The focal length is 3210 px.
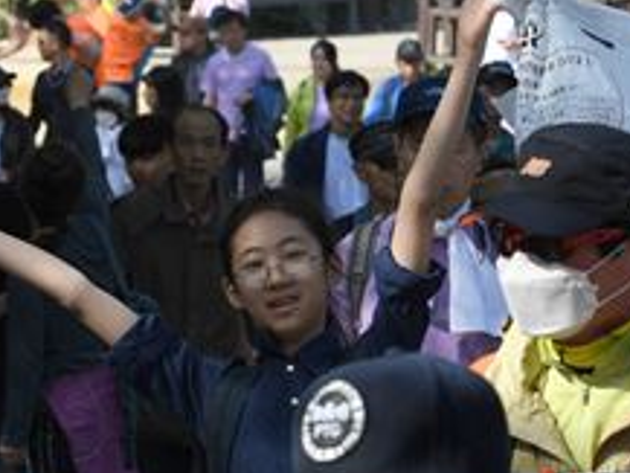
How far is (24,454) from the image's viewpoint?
970cm

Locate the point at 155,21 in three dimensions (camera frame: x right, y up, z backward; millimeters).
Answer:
(-1195, 1608, -23999)

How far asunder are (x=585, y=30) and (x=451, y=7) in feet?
115

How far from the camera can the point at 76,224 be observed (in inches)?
391

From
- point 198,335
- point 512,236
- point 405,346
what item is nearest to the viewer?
point 512,236

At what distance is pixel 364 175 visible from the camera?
10044 mm

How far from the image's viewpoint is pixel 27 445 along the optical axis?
979cm

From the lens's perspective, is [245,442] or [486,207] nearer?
[486,207]

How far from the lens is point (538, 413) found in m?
4.85

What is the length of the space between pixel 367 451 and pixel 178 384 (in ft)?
10.1

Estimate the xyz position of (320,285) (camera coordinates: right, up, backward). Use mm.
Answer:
(12, -103, -6676)

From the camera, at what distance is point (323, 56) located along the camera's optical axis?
19709mm

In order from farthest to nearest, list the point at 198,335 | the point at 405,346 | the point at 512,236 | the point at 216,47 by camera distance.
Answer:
the point at 216,47 → the point at 198,335 → the point at 405,346 → the point at 512,236

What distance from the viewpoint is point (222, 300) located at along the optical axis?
425 inches

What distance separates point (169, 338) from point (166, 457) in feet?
12.5

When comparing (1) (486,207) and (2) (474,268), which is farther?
(2) (474,268)

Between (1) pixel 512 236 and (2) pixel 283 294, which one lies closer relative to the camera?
(1) pixel 512 236

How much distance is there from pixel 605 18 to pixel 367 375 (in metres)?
2.51

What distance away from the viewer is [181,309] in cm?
1096

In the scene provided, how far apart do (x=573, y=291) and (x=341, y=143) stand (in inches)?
418

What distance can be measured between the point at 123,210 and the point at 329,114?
15.8 feet

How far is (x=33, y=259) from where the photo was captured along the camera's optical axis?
5.01 metres

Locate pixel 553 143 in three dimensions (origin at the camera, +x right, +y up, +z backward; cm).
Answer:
(36, 14, -488)
